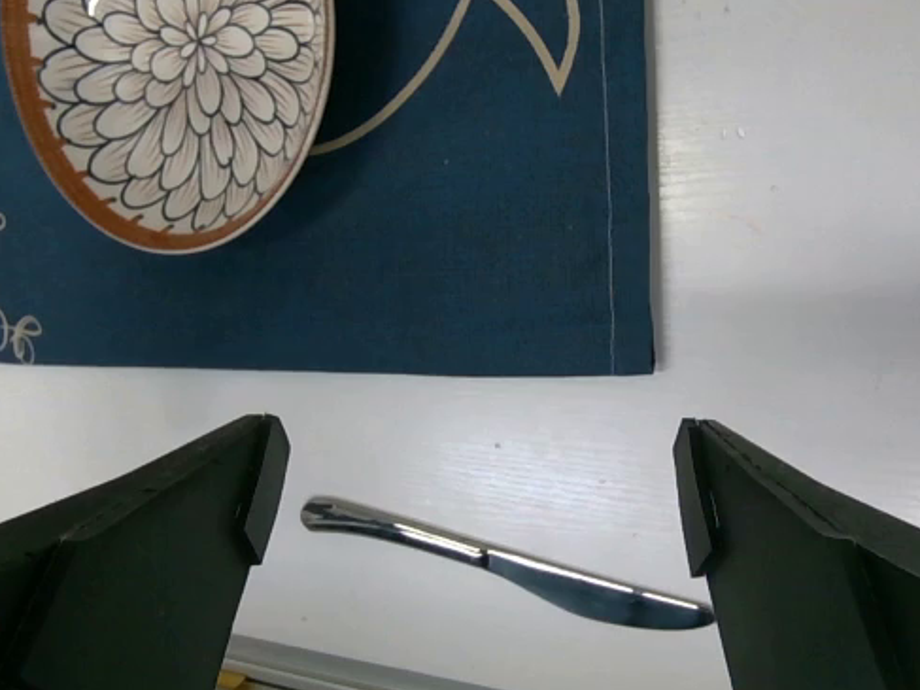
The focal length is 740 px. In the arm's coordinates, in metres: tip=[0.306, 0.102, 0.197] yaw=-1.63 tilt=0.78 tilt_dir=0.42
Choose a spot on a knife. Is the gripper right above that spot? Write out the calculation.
Knife: pixel (596, 598)
Spot straight below the gripper: (671, 309)
Gap right in the picture ≈ -0.030 m
Gap up in the picture ≈ -0.141 m
Picture right, in the arm's axes = (cos(yaw), sin(yaw)) = (cos(-1.63), sin(-1.63)) = (-0.059, -0.998)
Picture up, in the arm's axes = (-sin(yaw), cos(yaw)) = (0.998, -0.059)
Move = gap right · picture right + gap up · picture up = -0.030 · (-0.059, -0.998) + (-0.141) · (0.998, -0.059) = (-0.139, 0.038) m
New position = tip + move = (0.306, 0.102) + (-0.139, 0.038) = (0.167, 0.140) m
Distance to move = √((-0.139)² + 0.038²) = 0.144 m
Lined up (within 0.02 m)? 0.144 ≥ 0.02, so no
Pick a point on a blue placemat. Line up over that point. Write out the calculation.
Blue placemat: pixel (458, 231)
Spot straight below the gripper: (671, 309)
Gap right in the picture ≈ -0.097 m
Gap up in the picture ≈ 0.029 m
Picture right, in the arm's axes = (cos(yaw), sin(yaw)) = (cos(-1.63), sin(-1.63)) = (-0.059, -0.998)
Picture up, in the arm's axes = (-sin(yaw), cos(yaw)) = (0.998, -0.059)
Move = gap right · picture right + gap up · picture up = -0.097 · (-0.059, -0.998) + 0.029 · (0.998, -0.059) = (0.035, 0.095) m
New position = tip + move = (0.306, 0.102) + (0.035, 0.095) = (0.341, 0.197) m
Distance to move = √(0.035² + 0.095²) = 0.101 m
Already lined up (within 0.02 m)? 0.101 ≥ 0.02, so no
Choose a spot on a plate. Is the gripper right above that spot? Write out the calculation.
Plate: pixel (169, 14)
Spot straight below the gripper: (671, 309)
Gap right in the picture ≈ -0.254 m
Gap up in the picture ≈ 0.135 m
Picture right, in the arm's axes = (cos(yaw), sin(yaw)) = (cos(-1.63), sin(-1.63)) = (-0.059, -0.998)
Picture up, in the arm's axes = (-sin(yaw), cos(yaw)) = (0.998, -0.059)
Move = gap right · picture right + gap up · picture up = -0.254 · (-0.059, -0.998) + 0.135 · (0.998, -0.059) = (0.150, 0.246) m
New position = tip + move = (0.306, 0.102) + (0.150, 0.246) = (0.456, 0.348) m
Distance to move = √(0.150² + 0.246²) = 0.288 m
Lined up (within 0.02 m)? 0.288 ≥ 0.02, so no
